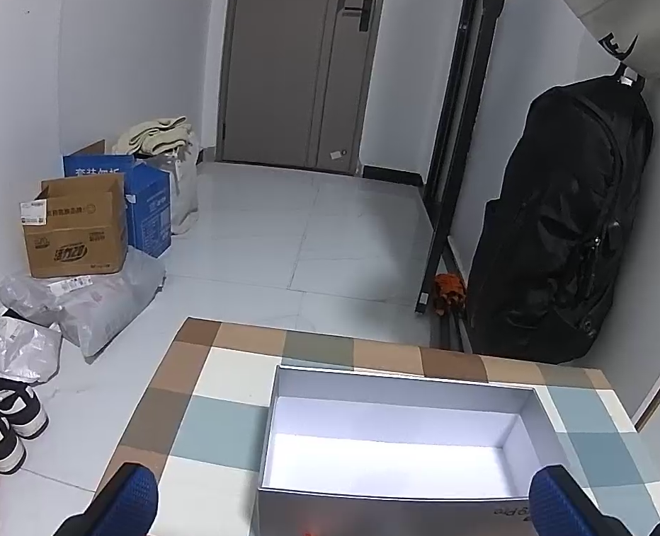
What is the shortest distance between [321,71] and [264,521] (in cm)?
243.1

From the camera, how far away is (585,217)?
1.537ft

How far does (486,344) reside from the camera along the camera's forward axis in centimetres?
63.7

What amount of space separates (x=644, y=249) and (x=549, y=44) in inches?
25.28

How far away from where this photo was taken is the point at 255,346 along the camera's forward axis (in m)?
0.38

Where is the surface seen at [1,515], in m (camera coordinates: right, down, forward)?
(-0.593, 0.398, 0.514)

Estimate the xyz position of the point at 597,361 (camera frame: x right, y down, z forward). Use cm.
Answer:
(39.6, 12.3, 54.9)

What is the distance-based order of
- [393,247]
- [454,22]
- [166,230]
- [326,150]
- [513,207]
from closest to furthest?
[513,207] → [166,230] → [393,247] → [454,22] → [326,150]

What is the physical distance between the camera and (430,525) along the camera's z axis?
0.19 meters

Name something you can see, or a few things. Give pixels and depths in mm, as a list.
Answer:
- empty box [399, 510]: 187 mm
- checked tabletop [173, 488]: 233 mm

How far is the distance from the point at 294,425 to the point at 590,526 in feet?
0.78

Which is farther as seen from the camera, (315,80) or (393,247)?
(315,80)

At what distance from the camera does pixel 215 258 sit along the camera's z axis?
1421 millimetres

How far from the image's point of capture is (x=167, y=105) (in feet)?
6.15

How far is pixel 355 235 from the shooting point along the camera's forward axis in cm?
173.9

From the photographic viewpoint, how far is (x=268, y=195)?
204.3 centimetres

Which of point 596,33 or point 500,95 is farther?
point 500,95

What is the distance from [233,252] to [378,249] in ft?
1.74
